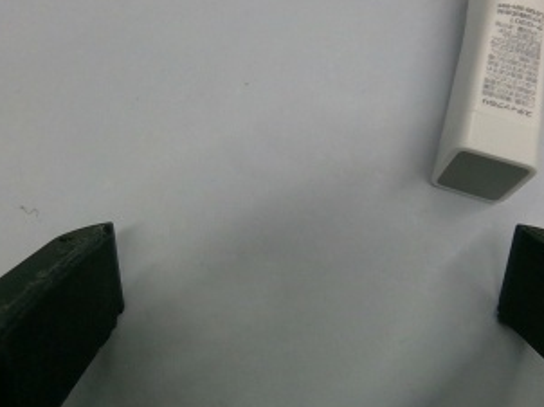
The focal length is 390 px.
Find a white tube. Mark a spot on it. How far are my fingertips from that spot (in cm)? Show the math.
Where the fingertips would meet: pixel (309, 236), depth ~ 11.4 cm
White tube: pixel (496, 94), depth ~ 10.2 cm
Ahead = object depth - fingertip depth = 10.2 - 11.4 = -1.2 cm
Right of the fingertips ~ 4.8 cm
Down from the fingertips ~ -3.8 cm
Distance = sqrt(ahead**2 + right**2 + down**2) = sqrt((-1.2)**2 + 4.8**2 + (-3.8)**2) = 6.2 cm
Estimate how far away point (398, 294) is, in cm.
10.2
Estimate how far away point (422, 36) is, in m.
0.140
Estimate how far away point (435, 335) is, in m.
0.097
